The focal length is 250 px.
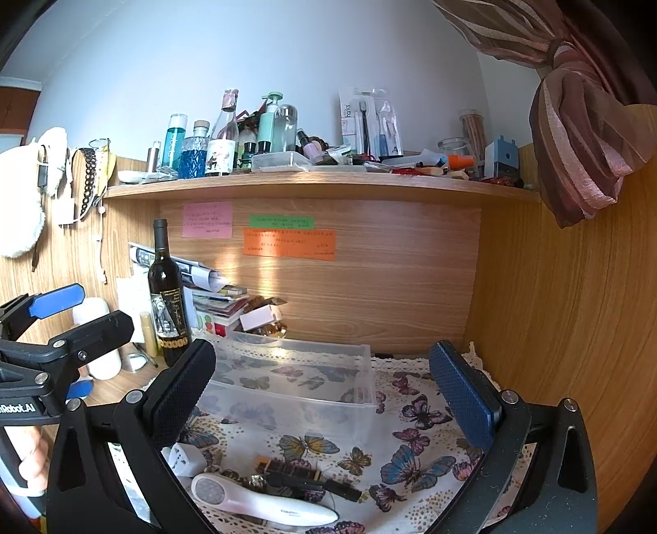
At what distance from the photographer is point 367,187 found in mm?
319

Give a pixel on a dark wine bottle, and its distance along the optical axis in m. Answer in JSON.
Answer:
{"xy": [168, 300], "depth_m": 0.394}

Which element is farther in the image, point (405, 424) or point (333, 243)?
point (333, 243)

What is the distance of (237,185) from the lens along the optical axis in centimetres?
31.9

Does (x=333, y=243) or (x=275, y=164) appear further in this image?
(x=333, y=243)

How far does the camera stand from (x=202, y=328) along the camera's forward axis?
474 mm

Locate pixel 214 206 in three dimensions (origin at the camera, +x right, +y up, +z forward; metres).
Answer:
(-0.251, 0.154, 0.538)

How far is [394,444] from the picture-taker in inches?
10.83

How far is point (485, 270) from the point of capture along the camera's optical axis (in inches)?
17.12

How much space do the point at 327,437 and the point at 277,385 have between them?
0.473 feet

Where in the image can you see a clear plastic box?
(293, 384)

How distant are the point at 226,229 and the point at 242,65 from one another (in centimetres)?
45.0

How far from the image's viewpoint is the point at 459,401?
0.074 m

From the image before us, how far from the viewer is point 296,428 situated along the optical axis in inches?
11.66

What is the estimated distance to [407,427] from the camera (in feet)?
1.012

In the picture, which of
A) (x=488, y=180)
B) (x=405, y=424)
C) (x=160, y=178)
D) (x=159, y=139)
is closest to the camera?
(x=488, y=180)

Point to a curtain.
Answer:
[583,136]

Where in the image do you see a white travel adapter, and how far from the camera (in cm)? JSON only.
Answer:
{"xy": [184, 459], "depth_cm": 19.7}

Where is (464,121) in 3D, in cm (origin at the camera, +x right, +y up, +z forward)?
(28.1, 30.0, 38.0)

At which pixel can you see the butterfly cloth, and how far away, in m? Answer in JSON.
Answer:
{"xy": [410, 444], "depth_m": 0.273}

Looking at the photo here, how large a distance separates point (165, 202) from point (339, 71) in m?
0.542

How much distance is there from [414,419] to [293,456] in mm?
191
